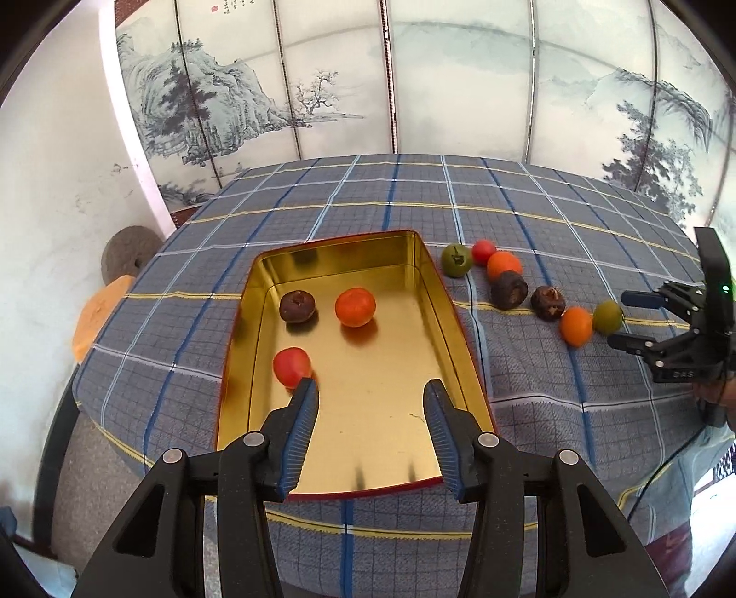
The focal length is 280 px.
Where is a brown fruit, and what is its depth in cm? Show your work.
Position in the image: (297, 306)
Edge pixels: (279, 307), (315, 307)
Apparent size = 315 - 279 = 36 px
Physical size: about 3.6 cm
Distance = focal length * physical size / apparent size = 280 * 3.6 / 36 = 28.0 cm
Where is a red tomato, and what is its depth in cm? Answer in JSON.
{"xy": [292, 364], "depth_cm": 20.9}
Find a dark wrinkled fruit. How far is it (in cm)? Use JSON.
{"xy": [548, 301], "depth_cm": 24.1}
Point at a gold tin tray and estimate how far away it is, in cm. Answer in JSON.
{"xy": [371, 443], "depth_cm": 19.2}
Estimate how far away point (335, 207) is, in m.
0.437
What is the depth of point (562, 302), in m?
0.239
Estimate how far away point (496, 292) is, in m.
0.256
